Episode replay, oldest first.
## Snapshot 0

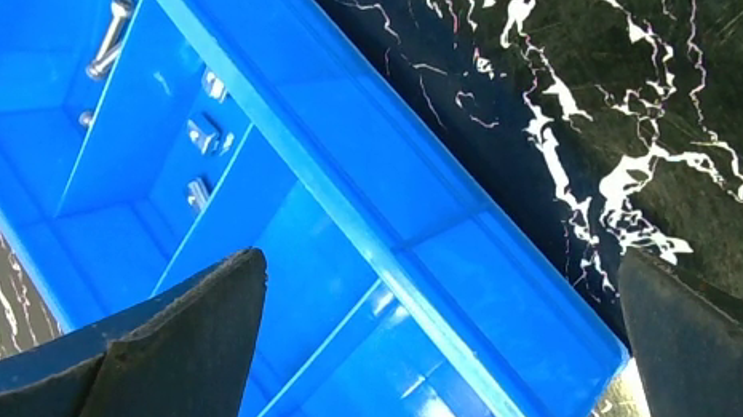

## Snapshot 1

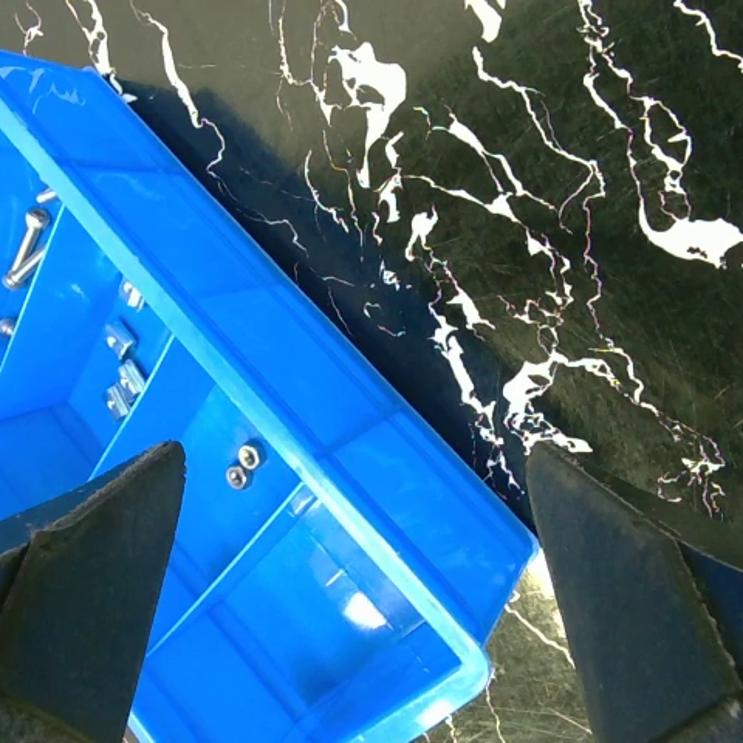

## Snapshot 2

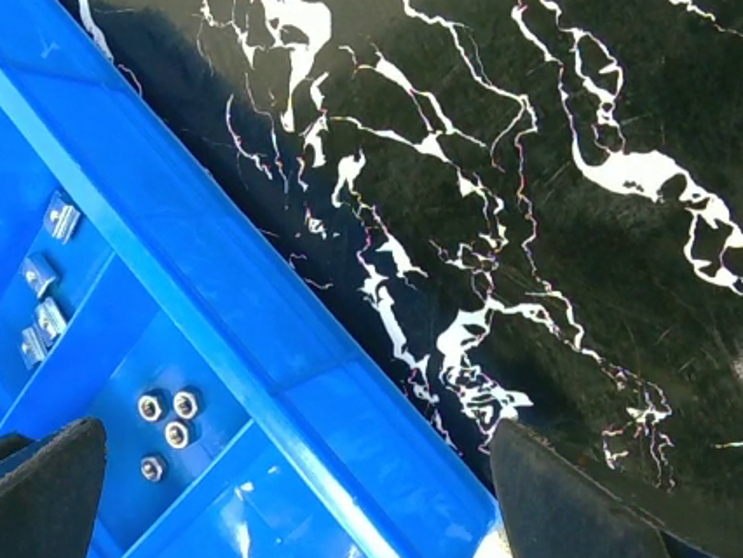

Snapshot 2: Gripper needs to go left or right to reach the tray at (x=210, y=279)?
Left, judging by the image.
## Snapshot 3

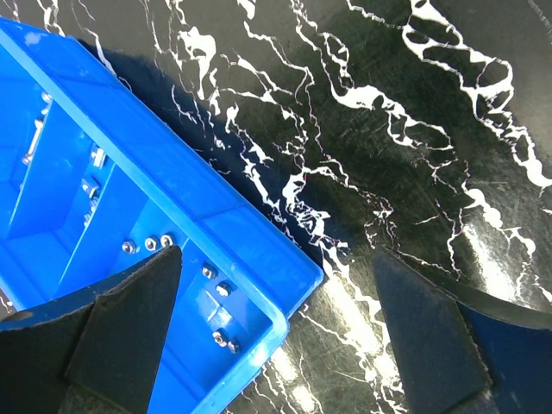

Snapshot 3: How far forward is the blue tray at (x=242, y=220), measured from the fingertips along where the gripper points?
Roughly 7.3 centimetres.
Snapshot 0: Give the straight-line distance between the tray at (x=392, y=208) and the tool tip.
Around 7.3 centimetres to the tray at (x=392, y=208).
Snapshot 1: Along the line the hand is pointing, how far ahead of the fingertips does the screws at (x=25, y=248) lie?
Estimated 21.5 centimetres.
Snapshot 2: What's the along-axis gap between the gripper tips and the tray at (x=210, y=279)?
8.9 centimetres forward.
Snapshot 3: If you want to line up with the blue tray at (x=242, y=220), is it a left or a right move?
Left for the blue tray at (x=242, y=220).
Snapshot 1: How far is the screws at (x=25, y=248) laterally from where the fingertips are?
Roughly 20.1 centimetres to the left.
